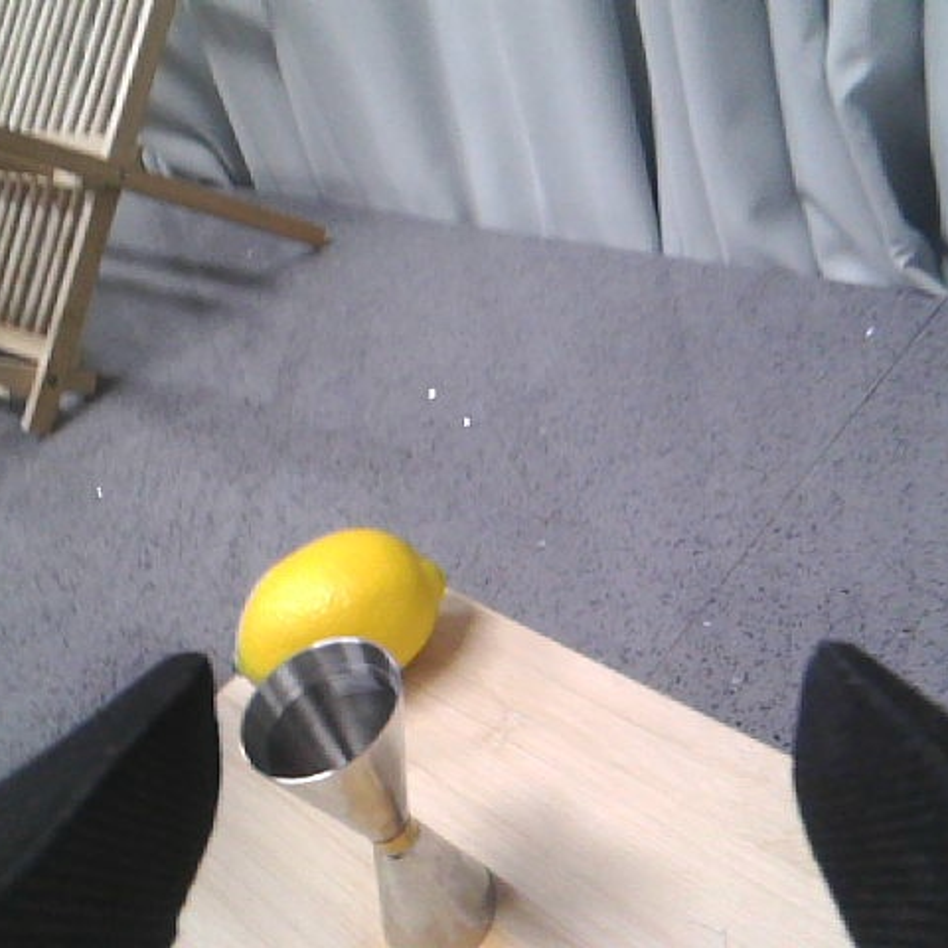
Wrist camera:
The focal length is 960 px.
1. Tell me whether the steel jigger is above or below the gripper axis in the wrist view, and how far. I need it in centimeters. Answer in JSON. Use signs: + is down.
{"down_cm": 10.5}
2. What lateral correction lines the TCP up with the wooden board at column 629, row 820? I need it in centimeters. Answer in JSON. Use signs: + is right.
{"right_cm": 4.0}
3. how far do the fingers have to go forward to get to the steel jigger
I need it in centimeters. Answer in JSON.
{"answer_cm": 14.2}
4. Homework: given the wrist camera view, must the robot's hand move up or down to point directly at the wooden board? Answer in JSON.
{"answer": "down"}
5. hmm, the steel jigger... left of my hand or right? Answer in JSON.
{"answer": "left"}
